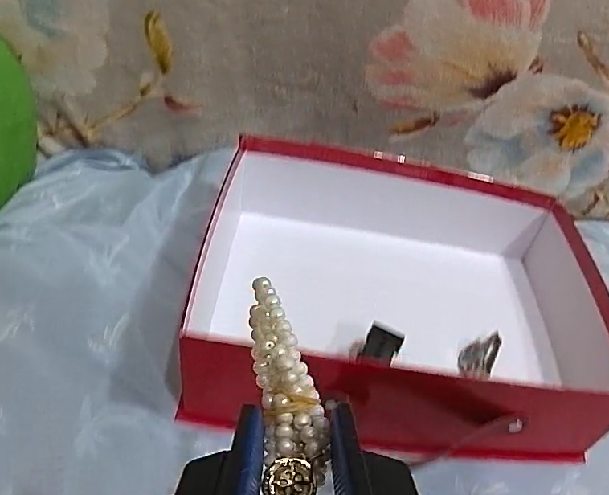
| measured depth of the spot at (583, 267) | 40.0 cm. |
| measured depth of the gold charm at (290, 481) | 11.5 cm. |
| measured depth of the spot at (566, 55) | 45.6 cm. |
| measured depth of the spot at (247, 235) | 47.6 cm. |
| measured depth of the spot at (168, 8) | 44.0 cm. |
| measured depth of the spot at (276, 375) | 12.8 cm. |
